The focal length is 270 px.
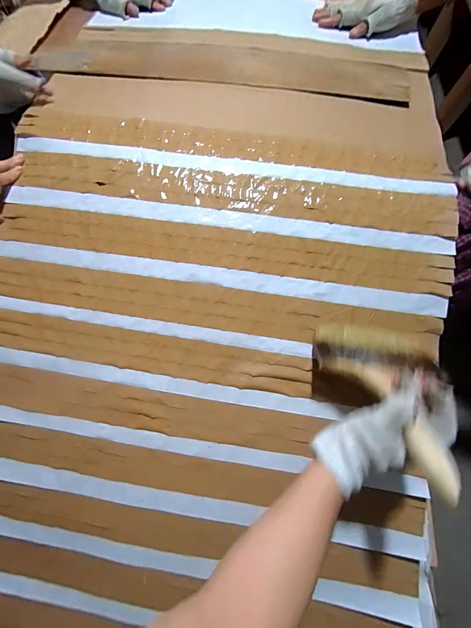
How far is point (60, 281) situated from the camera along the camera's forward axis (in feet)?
1.302

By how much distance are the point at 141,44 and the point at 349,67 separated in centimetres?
39.8

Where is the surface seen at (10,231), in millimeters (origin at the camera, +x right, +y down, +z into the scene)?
(-363, -131, 401)

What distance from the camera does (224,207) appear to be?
416mm

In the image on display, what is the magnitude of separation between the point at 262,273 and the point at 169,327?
0.530 ft

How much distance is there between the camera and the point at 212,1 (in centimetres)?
57.9

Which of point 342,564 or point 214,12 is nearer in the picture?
point 342,564

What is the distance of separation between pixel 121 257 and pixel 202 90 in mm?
338

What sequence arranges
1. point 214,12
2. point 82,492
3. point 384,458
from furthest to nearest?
point 214,12 → point 82,492 → point 384,458

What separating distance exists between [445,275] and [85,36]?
0.783m

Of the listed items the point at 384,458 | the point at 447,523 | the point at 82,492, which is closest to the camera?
the point at 384,458

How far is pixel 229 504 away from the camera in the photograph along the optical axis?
399mm

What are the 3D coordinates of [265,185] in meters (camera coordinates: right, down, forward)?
(0.042, -0.196, 0.420)

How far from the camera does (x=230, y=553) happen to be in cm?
27.2

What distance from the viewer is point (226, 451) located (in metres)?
0.401

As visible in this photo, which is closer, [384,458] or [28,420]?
[384,458]

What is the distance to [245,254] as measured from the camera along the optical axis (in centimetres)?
41.2

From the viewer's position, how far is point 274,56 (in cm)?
51.7

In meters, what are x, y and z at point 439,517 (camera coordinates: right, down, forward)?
(0.871, 0.884, 1.300)

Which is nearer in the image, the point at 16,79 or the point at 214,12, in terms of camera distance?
the point at 16,79

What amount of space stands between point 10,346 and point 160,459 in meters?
0.290

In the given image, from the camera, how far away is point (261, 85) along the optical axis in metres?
0.487

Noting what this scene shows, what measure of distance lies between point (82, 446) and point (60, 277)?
0.260m
